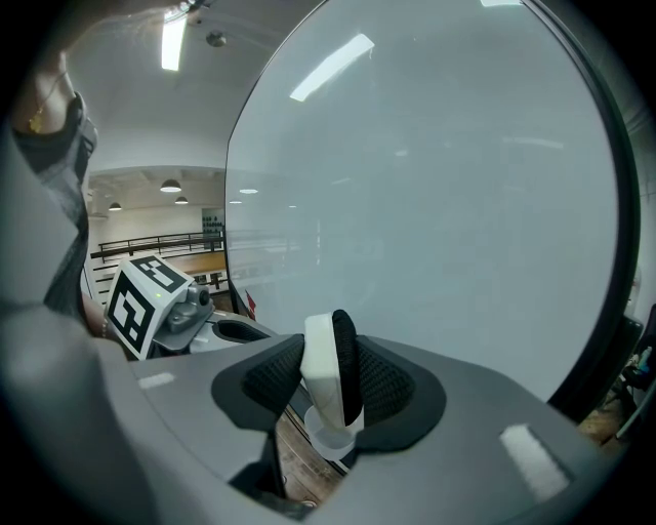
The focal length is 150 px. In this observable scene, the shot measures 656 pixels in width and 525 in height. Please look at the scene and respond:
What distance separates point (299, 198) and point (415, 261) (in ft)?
0.600

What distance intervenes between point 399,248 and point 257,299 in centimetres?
47.3

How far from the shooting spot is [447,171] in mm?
82

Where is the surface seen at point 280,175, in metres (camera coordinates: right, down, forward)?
(-0.092, -0.155, 0.256)

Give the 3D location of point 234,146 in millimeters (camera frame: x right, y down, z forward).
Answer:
(-466, -552, 577)

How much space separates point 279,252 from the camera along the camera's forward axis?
29.7cm

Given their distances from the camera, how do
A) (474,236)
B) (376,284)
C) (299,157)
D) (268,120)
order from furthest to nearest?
(268,120)
(299,157)
(376,284)
(474,236)

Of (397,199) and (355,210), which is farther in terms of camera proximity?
(355,210)

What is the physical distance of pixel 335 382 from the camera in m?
0.086

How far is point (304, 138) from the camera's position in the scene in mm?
191

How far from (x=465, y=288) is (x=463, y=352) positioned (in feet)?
0.166

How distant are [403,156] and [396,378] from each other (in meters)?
0.149

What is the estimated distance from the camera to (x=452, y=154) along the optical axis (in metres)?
0.076

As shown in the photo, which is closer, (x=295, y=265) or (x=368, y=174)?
(x=368, y=174)

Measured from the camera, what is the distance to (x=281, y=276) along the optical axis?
304 mm

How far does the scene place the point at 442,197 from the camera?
0.089 metres

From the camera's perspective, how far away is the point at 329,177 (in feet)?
0.557

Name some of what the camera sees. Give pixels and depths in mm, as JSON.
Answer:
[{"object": "eraser", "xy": [322, 389], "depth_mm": 88}]
